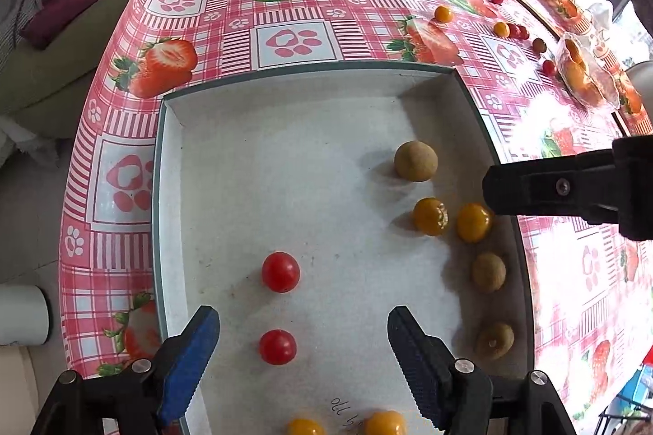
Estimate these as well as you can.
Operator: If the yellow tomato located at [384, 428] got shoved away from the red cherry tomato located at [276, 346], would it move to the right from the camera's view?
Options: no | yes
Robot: yes
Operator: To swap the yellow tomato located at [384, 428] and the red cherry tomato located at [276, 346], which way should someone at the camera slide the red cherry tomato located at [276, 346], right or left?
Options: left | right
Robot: right
